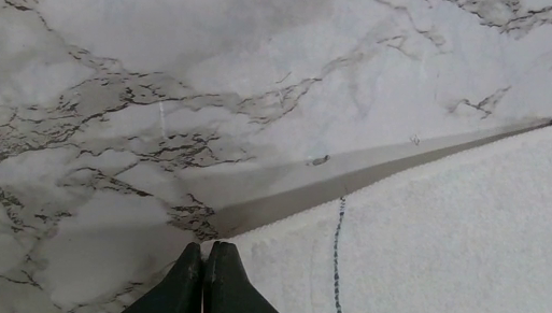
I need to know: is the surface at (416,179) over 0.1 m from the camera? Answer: Yes.
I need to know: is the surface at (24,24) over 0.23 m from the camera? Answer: No.
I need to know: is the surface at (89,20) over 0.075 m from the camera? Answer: Yes.
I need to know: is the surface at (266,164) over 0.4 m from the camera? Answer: No.
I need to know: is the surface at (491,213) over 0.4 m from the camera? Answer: No.
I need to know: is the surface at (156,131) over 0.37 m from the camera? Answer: No.
